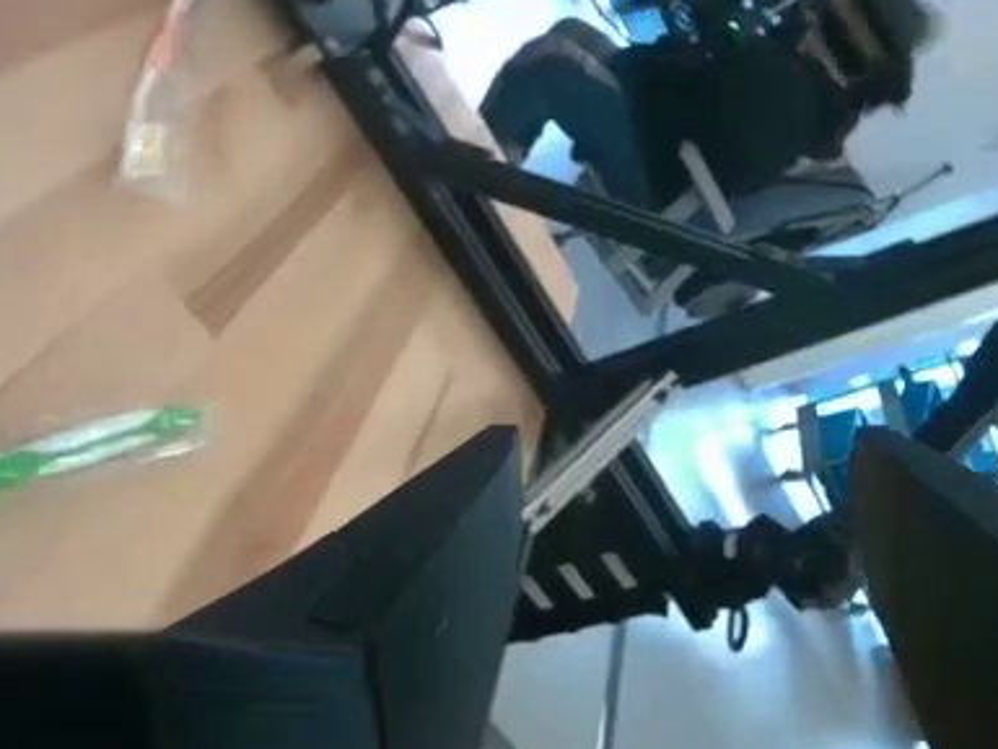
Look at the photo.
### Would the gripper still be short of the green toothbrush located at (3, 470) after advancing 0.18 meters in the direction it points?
no

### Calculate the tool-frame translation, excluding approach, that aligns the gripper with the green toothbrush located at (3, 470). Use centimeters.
left 21 centimeters, then down 9 centimeters

